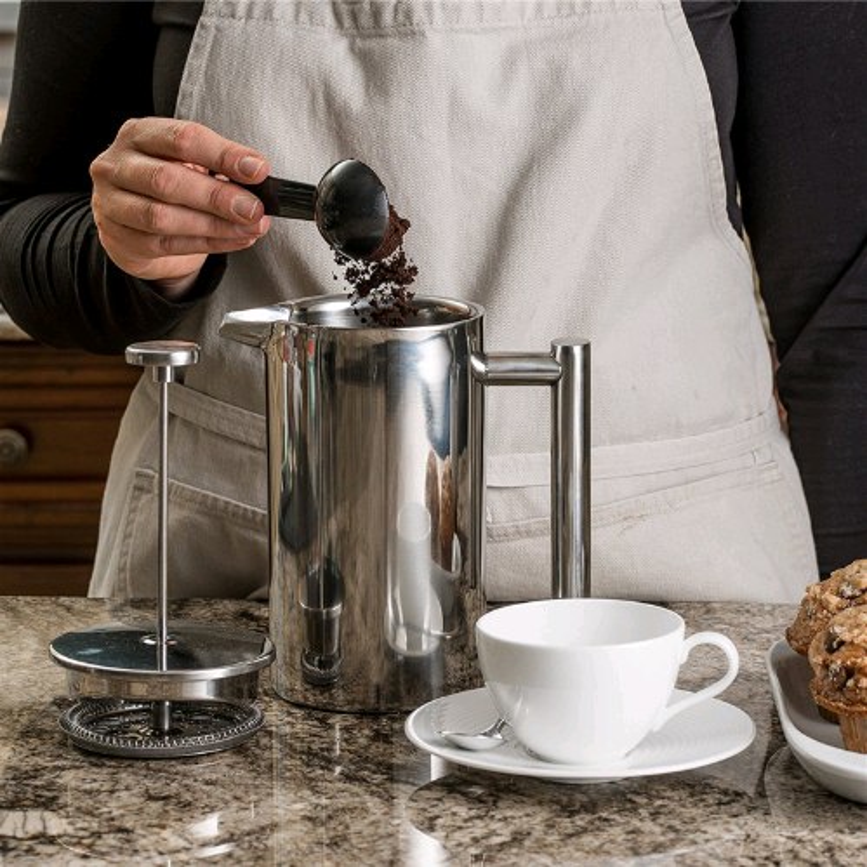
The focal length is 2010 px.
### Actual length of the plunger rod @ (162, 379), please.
About 17.4 cm.

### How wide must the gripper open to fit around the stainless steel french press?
About 14.7 cm.

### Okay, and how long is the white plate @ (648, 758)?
About 14.9 cm.

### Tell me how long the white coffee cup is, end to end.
About 10.6 cm.

